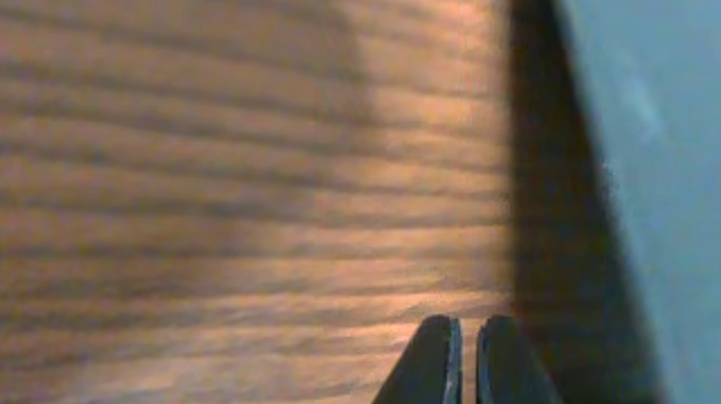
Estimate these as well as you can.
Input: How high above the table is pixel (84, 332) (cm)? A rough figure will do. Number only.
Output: 0
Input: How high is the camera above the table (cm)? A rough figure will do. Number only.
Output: 10
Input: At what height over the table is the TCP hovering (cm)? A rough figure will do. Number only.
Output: 3
